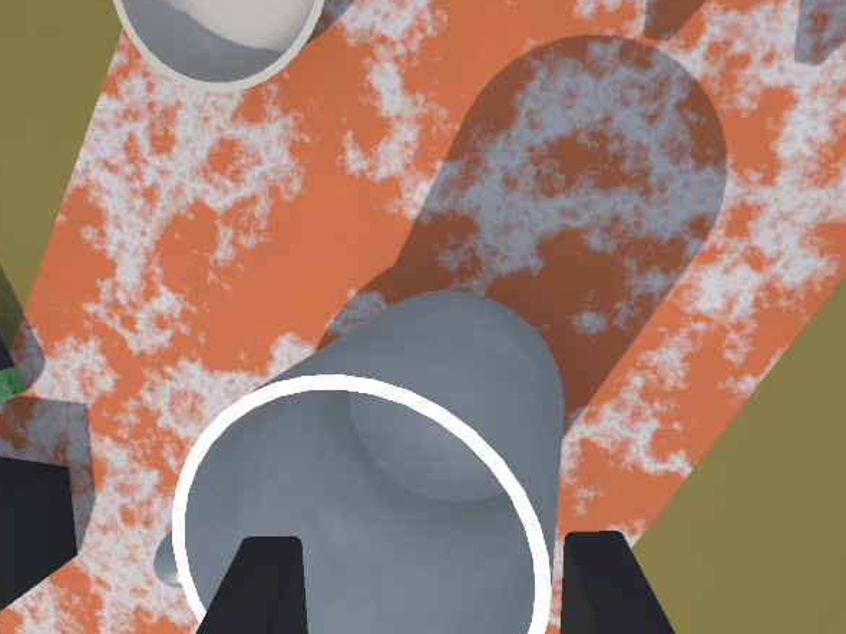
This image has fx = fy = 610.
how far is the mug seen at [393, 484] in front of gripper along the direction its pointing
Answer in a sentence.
To be level with the mug seen at [393, 484], the gripper must still advance 13.5 centimetres.
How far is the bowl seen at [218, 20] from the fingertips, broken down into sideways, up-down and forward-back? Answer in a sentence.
Relative to the jaws and in their own frame, the bowl seen at [218, 20] is 7.5 centimetres left, 11.0 centimetres up and 15.8 centimetres forward.
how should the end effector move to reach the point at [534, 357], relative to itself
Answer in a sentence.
For the tool tip to get to the point at [534, 357], move it 3.2 centimetres right, 0.3 centimetres up and 10.3 centimetres forward.
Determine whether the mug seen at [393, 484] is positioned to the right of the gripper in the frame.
Nope.
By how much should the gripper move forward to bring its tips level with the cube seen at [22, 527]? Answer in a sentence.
The forward distance from the fingertips along the gripper's axis to the cube seen at [22, 527] is 15.0 centimetres.
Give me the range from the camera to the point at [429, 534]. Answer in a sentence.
The distance from the camera to the point at [429, 534] is 21.0 centimetres.
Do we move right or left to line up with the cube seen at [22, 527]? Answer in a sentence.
Relative to the gripper, the cube seen at [22, 527] is on the left.
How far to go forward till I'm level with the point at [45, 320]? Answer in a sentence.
Along the tool axis, the point at [45, 320] sits beyond the tool tip by 18.1 centimetres.
